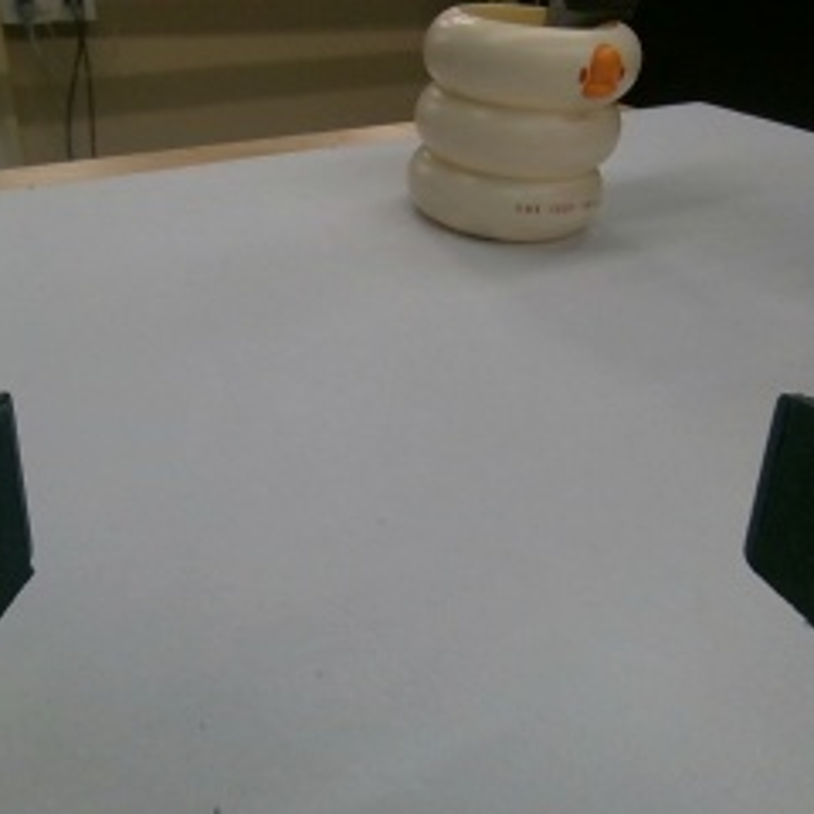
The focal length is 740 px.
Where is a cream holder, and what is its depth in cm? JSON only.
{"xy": [517, 117], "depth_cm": 33.9}
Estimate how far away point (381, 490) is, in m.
0.218
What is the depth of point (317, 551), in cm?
19.6
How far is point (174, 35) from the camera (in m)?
1.471
